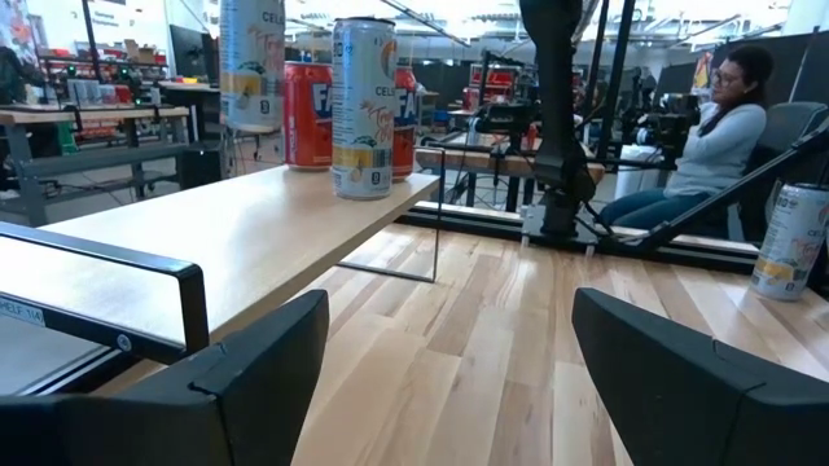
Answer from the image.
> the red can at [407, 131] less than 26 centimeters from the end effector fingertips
no
